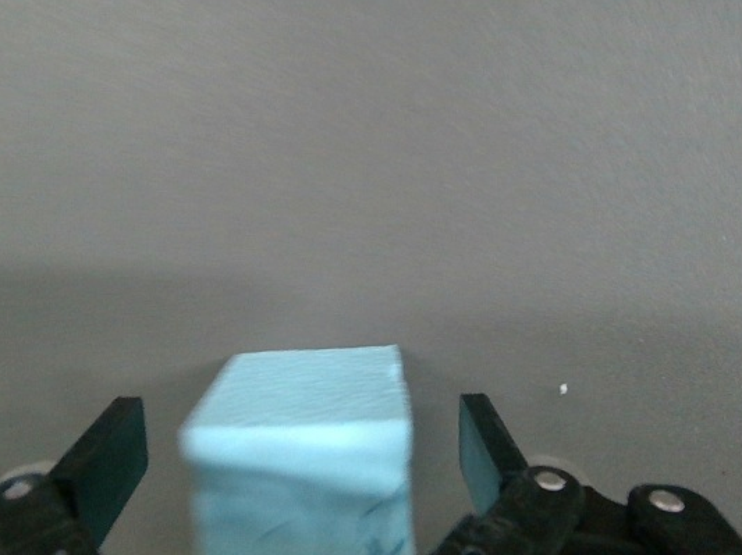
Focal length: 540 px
What is the distance between the camera and the blue block at x=301, y=479? Round it.
around 5 inches

